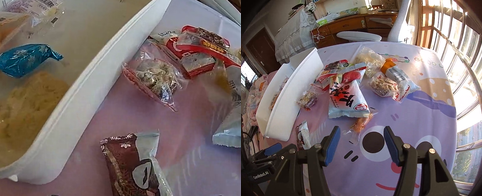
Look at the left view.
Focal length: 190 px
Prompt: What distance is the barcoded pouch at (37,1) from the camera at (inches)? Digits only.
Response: 9.1

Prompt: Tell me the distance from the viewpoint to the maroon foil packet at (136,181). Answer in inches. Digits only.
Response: 5.3

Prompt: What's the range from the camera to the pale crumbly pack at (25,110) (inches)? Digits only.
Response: 5.5

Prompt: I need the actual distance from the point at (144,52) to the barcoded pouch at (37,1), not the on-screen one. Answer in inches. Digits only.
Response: 6.9

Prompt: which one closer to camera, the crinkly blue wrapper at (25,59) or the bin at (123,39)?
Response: bin

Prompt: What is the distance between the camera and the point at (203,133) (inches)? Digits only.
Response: 7.4

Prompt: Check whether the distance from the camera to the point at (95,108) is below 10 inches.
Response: yes

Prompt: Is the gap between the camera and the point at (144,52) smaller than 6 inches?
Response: no

